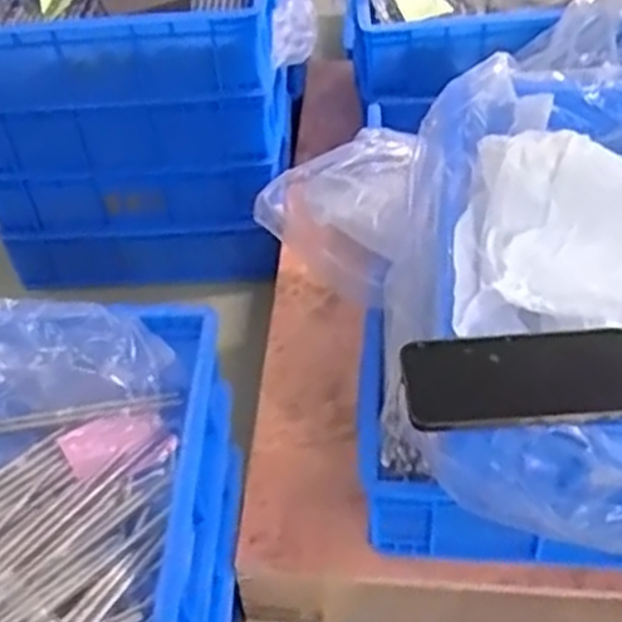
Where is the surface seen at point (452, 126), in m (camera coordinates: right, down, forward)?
(0.129, -0.170, 0.823)

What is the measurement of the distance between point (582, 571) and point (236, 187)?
2.020ft

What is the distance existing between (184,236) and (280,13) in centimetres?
32.8

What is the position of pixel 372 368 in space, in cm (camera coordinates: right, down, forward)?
(5.6, 5.3, 83.7)

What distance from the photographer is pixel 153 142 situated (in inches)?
44.15

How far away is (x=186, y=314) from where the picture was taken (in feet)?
2.60

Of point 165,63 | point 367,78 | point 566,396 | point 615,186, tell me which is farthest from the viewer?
point 367,78

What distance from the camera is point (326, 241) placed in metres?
1.10

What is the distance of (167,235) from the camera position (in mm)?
1237

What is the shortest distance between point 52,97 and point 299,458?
0.53 m

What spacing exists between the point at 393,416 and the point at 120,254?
59.2 cm

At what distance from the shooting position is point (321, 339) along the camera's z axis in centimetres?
103.6

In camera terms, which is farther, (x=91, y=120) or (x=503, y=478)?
(x=91, y=120)

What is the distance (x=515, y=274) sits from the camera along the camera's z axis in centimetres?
69.3

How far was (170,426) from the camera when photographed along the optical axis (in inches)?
31.95

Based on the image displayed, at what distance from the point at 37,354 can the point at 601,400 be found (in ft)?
1.51

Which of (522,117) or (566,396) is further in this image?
(522,117)

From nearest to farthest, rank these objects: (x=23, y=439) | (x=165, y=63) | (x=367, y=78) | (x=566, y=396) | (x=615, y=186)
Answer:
(x=566, y=396) < (x=615, y=186) < (x=23, y=439) < (x=165, y=63) < (x=367, y=78)

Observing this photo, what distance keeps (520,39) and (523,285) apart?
53.0cm

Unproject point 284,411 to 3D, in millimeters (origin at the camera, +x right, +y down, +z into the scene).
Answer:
(-29, 108, 974)

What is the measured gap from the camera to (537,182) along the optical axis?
0.72 meters

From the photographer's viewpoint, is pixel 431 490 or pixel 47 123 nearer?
pixel 431 490

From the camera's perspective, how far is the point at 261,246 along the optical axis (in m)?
1.24
